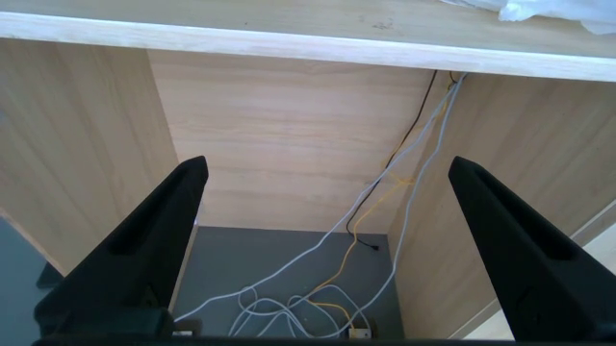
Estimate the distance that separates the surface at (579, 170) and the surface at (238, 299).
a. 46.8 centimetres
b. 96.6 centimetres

b

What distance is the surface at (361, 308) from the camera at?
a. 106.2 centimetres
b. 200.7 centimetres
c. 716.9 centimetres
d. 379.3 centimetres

a

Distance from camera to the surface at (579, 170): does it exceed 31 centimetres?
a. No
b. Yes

b

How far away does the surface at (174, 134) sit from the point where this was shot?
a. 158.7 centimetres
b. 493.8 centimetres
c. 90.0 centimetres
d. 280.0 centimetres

c

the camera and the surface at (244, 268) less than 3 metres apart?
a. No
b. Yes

b

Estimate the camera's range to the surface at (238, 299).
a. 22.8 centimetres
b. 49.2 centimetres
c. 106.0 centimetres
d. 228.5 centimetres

c

